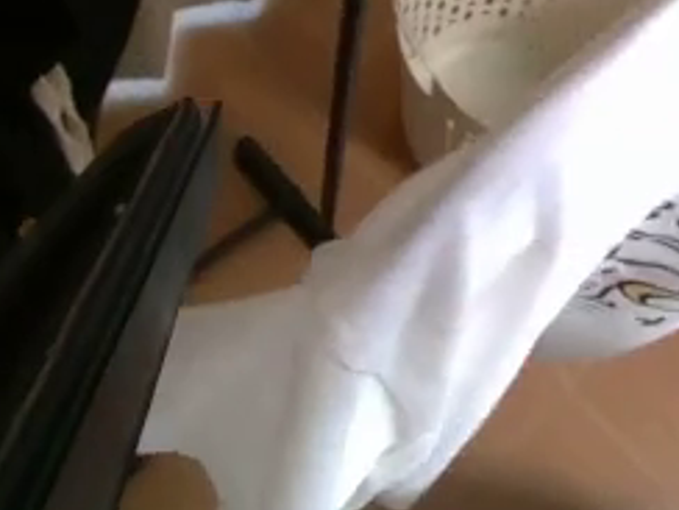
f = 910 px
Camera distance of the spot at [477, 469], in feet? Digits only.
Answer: 4.3
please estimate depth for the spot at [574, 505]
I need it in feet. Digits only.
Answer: 4.3
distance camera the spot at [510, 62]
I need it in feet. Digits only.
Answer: 4.9
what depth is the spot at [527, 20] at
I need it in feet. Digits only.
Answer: 4.7
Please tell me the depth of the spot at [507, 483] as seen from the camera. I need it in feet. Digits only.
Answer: 4.3
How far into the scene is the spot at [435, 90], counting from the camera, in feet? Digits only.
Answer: 3.7
